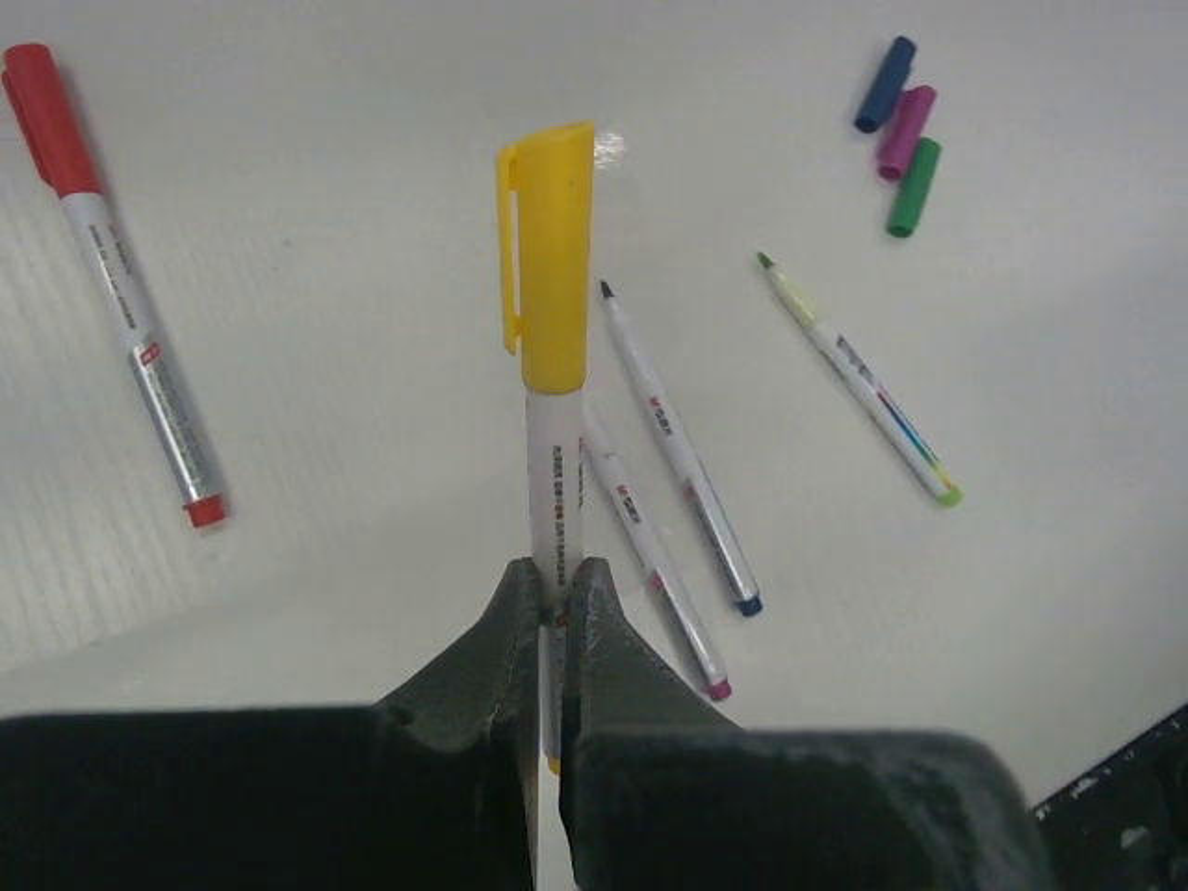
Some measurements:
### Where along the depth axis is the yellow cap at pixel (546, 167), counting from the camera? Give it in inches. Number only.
4.0

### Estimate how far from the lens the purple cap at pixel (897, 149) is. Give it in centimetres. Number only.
29.8

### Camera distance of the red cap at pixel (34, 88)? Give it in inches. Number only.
7.8

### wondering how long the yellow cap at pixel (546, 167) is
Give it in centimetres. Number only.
3.9

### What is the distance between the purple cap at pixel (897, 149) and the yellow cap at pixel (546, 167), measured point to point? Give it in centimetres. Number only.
25.0

